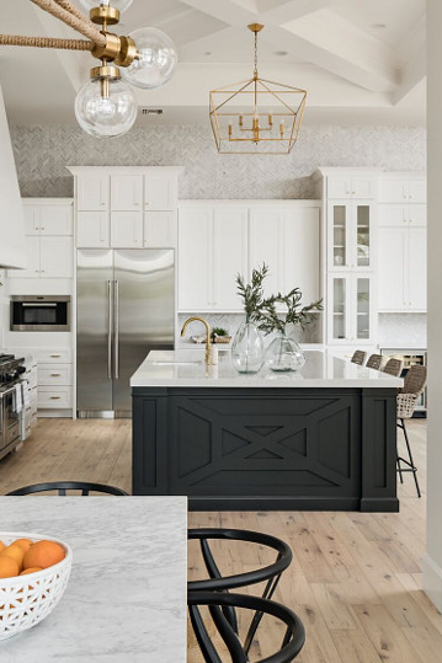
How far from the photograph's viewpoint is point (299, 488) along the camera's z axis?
5.40 metres

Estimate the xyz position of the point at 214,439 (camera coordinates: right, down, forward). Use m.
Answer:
(-0.04, 0.62, 5.33)

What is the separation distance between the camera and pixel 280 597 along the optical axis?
3931 millimetres

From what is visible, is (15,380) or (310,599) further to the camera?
(15,380)

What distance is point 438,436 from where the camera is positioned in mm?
3836

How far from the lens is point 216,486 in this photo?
535 cm

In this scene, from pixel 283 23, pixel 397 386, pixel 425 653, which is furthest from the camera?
pixel 283 23

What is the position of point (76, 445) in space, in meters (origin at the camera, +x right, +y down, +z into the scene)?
(-1.21, 0.95, 7.63)

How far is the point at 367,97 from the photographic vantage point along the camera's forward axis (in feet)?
28.0

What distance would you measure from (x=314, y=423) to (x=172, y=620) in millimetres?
3690

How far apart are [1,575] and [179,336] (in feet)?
25.3

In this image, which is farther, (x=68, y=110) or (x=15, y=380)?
(x=68, y=110)

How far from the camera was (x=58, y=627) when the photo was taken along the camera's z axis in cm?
168

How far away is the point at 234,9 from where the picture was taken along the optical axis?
5.96 metres

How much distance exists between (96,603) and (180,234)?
7.68m

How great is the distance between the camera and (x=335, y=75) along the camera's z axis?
8.46 meters

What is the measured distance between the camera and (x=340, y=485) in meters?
5.42

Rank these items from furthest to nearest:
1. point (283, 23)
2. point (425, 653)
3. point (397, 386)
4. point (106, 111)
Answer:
point (283, 23), point (397, 386), point (425, 653), point (106, 111)

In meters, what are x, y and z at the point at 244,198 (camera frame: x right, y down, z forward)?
(0.25, -1.44, 9.69)

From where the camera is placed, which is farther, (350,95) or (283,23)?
(350,95)

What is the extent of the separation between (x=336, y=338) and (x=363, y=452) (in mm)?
3919

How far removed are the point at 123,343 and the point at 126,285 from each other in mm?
586

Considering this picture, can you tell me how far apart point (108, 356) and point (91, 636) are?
7.50 meters
